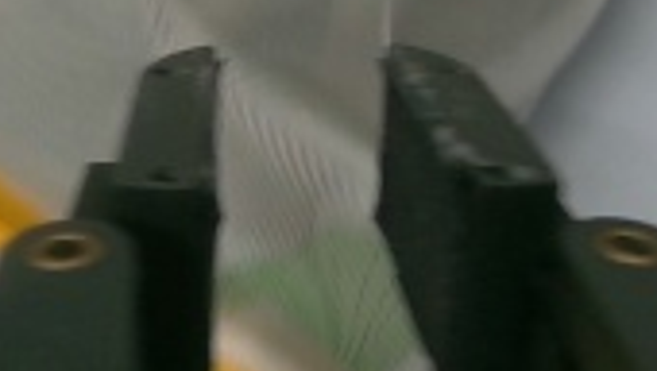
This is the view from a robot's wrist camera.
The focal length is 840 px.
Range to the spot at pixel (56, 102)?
7 inches
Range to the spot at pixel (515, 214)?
3 inches
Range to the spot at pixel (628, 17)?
8 inches
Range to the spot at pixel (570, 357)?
3 inches
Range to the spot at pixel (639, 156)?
7 inches
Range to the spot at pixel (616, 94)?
8 inches
